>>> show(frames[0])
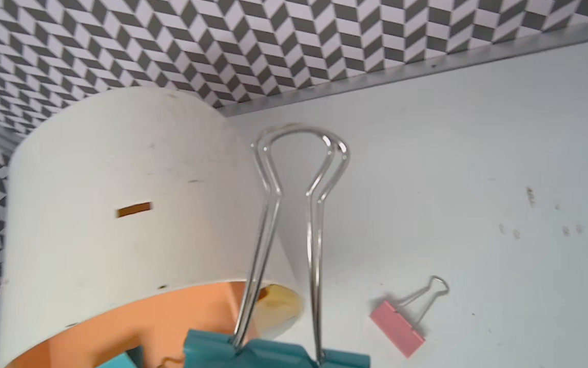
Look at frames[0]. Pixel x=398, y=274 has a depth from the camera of 38.2 cm.
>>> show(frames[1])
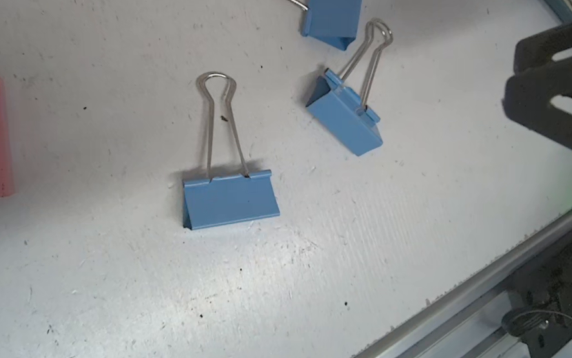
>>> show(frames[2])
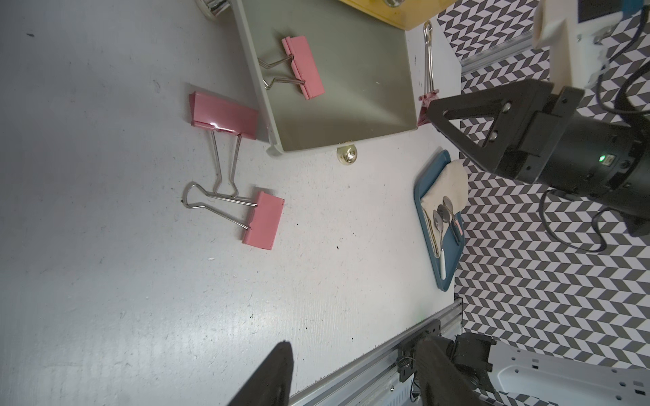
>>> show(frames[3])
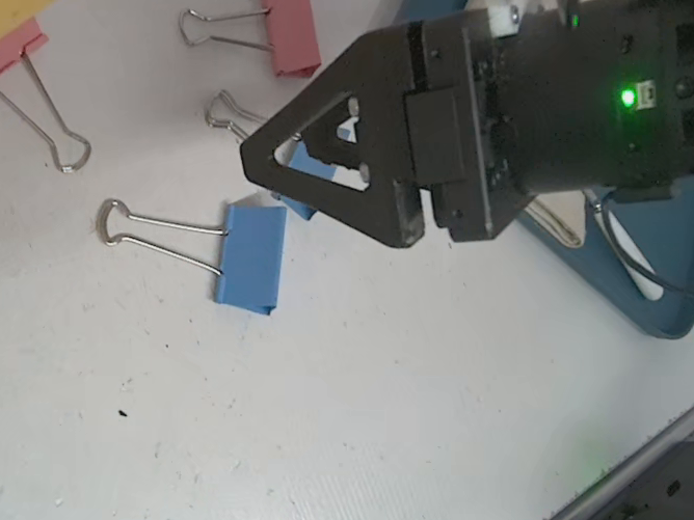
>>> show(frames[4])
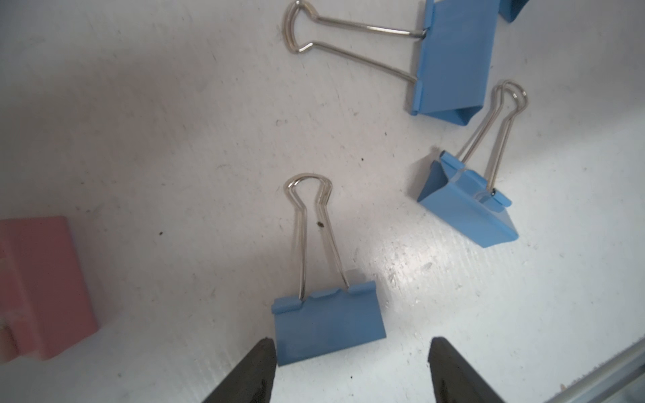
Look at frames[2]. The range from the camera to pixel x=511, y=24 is 61.3 cm.
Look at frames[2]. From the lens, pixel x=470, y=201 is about 75.0 cm away.
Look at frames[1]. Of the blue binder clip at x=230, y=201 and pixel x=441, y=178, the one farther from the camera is pixel x=441, y=178.
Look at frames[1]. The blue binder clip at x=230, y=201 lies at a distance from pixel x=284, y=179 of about 4.2 cm.
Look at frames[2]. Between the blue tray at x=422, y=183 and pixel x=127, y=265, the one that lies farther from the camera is the blue tray at x=422, y=183.
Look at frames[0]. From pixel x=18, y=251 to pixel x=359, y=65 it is 43.7 cm.
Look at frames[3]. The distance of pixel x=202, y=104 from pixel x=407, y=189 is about 17.9 cm.
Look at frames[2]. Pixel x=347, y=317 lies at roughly 34.8 cm from the camera.
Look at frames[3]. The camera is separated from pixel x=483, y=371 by 45.8 cm.
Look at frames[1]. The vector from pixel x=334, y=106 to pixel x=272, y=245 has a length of 8.8 cm.
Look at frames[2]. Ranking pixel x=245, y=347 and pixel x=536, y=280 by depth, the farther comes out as pixel x=536, y=280.
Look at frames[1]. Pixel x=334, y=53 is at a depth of 27.9 cm.
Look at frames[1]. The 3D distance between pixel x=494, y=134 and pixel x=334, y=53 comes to 15.3 cm.
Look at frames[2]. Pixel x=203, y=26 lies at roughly 20.0 cm from the camera.
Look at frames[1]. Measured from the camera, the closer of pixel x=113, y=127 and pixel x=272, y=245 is pixel x=113, y=127.
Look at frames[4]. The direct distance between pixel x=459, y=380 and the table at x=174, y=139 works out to 14.0 cm.
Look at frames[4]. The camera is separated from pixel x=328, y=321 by 10.8 cm.
